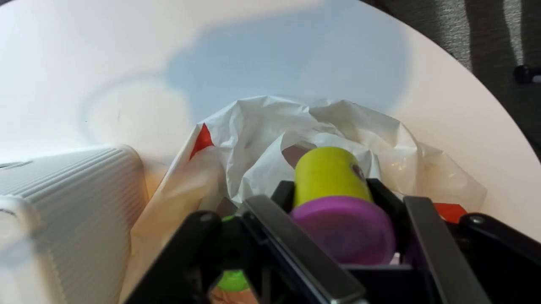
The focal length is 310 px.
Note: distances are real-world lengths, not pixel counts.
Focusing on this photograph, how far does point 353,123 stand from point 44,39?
341 millimetres

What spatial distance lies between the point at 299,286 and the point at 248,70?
291 millimetres

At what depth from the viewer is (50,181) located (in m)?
0.235

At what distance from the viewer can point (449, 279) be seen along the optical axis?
80 millimetres

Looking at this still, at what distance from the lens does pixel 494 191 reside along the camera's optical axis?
1.198ft

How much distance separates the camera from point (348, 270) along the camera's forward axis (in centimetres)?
9.0

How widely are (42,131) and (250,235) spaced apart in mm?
355

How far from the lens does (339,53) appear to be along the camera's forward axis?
34.0 centimetres

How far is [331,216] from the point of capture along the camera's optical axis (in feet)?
0.394

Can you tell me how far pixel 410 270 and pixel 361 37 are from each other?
29.7 cm

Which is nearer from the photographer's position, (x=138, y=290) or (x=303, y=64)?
(x=138, y=290)

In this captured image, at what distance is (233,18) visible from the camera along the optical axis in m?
0.335

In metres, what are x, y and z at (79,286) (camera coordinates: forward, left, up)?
(0.240, 0.149, -0.103)

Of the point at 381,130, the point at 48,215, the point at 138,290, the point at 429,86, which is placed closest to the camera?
the point at 138,290

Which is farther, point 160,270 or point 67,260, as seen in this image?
point 67,260

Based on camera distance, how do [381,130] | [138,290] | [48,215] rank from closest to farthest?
[138,290] → [48,215] → [381,130]

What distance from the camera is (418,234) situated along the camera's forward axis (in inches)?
4.13

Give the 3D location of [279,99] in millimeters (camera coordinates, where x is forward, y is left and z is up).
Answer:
(290, -7, 51)

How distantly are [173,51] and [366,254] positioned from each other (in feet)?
0.987

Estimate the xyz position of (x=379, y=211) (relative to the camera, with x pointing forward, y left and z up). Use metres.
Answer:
(0.123, -0.043, -0.023)

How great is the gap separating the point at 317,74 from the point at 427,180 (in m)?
0.165

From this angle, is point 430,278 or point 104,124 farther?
point 104,124

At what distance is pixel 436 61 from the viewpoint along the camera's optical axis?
1.115ft
